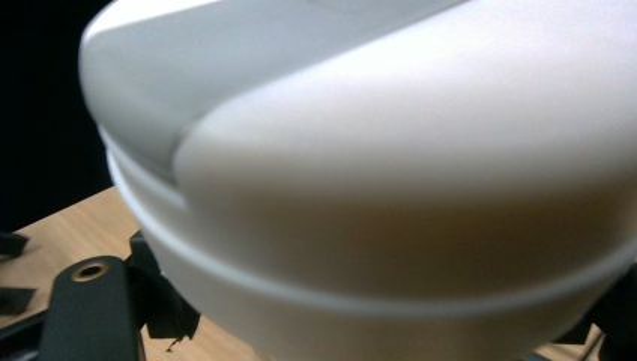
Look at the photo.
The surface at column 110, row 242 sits 36.8 cm from the camera.
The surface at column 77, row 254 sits 35.5 cm from the camera.
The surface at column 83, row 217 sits 40.9 cm from the camera.
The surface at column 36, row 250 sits 36.3 cm from the camera.
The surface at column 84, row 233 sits 38.3 cm from the camera.
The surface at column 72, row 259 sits 34.9 cm from the camera.
